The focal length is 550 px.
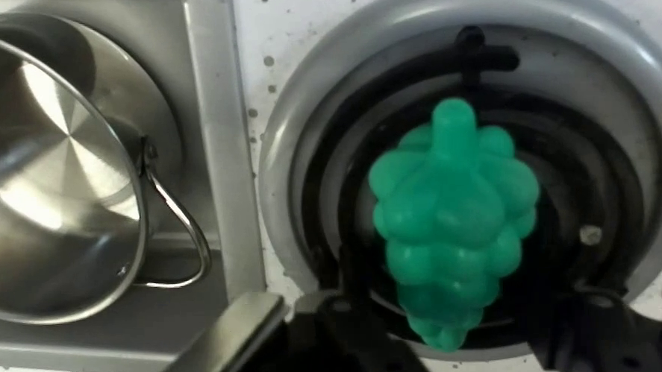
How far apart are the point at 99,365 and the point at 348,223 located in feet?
0.48

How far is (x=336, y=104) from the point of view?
169 millimetres

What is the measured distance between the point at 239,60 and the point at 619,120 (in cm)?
11.5

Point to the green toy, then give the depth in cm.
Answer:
[456,200], 12.6 cm

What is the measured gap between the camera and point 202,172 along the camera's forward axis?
0.23 metres

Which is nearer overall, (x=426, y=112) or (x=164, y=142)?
(x=426, y=112)

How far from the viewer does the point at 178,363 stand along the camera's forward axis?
10.2 cm

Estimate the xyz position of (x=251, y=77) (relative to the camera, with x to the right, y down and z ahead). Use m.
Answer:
(-0.025, -0.035, 0.178)

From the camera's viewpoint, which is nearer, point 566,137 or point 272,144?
point 566,137

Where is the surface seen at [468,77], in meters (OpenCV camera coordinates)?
(0.038, -0.030, 0.153)

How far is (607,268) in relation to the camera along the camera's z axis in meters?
0.16

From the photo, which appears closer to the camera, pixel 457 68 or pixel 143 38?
pixel 457 68

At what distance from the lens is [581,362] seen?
0.333 feet

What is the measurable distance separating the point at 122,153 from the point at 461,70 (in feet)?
0.40

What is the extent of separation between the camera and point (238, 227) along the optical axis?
201 mm

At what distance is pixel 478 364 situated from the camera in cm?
21.4

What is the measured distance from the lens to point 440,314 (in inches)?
5.56

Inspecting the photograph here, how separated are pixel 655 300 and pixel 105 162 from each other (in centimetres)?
23.1
